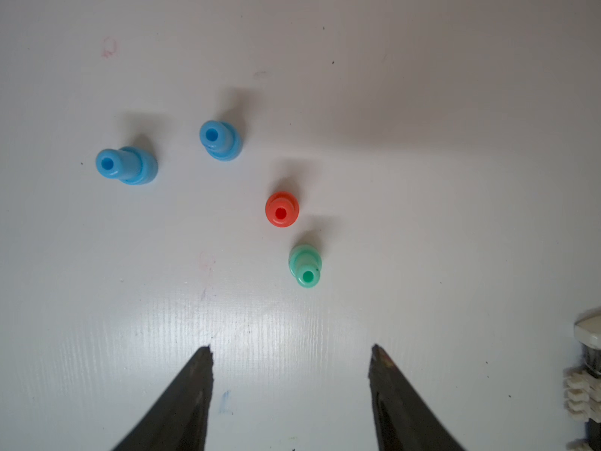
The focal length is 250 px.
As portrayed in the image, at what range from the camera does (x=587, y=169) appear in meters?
0.226

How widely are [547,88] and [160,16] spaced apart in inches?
12.12

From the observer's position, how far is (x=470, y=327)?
0.239 m

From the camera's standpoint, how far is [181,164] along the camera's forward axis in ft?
0.636

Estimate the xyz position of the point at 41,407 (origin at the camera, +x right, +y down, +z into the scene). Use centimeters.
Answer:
(-22.5, 14.7, 21.3)

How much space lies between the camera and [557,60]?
210 mm

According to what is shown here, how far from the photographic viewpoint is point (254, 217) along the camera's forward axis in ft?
0.674

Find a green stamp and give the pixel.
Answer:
[305,268]

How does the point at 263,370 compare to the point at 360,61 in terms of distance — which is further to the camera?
the point at 263,370

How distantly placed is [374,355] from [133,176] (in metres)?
0.181

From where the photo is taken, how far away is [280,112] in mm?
195

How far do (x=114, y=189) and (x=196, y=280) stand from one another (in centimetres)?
9.2

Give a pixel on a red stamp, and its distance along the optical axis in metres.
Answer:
(282, 210), 0.177 metres

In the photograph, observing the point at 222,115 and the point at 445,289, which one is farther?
the point at 445,289

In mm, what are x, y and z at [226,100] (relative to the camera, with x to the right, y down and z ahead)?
(-57, -89, 190)

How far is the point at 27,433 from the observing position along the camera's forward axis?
0.707 ft

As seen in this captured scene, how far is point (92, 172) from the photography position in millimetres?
189

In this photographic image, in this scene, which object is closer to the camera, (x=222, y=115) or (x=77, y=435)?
(x=222, y=115)

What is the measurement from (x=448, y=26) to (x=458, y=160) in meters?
0.096
